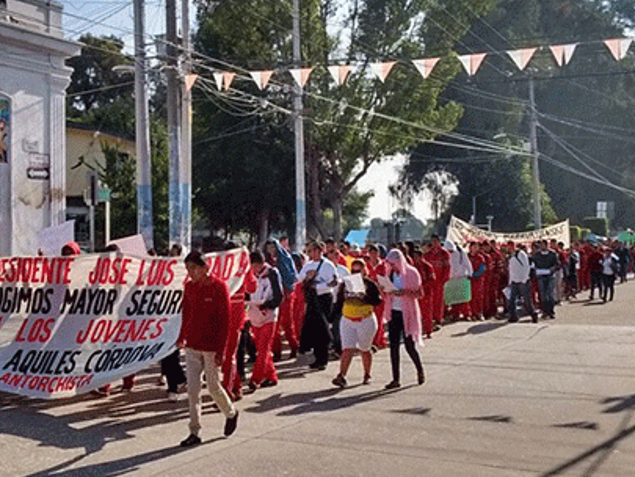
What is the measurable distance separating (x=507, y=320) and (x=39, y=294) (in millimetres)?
12051

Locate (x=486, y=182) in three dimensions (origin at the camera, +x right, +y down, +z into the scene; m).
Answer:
(10.13, -3.34, 56.07)

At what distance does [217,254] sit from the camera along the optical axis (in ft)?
35.8

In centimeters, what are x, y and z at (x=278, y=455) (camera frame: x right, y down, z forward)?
(-33, 181, 778)

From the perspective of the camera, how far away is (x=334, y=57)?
113 ft

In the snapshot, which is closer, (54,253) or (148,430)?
(148,430)

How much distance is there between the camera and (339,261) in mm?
15439

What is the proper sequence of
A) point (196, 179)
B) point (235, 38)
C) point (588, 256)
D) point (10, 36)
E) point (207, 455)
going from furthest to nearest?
1. point (196, 179)
2. point (235, 38)
3. point (588, 256)
4. point (10, 36)
5. point (207, 455)

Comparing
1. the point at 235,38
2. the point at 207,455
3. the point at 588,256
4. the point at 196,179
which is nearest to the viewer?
the point at 207,455

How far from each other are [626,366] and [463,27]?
26052 millimetres

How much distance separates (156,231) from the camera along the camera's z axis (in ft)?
102

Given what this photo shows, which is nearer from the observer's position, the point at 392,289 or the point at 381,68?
the point at 392,289

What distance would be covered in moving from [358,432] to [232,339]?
2.16m

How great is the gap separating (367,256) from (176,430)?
719cm

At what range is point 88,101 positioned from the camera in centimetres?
5697

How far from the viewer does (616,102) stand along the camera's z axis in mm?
67873

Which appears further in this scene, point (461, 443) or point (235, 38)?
point (235, 38)

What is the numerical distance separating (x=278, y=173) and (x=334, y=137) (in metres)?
6.13

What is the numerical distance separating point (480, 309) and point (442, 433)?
12736 mm

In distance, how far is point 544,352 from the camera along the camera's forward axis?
48.3 ft

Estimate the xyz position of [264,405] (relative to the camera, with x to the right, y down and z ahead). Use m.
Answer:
(-0.58, 1.82, 10.16)

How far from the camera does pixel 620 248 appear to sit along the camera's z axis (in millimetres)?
35469

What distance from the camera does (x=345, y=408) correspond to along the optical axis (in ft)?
32.8
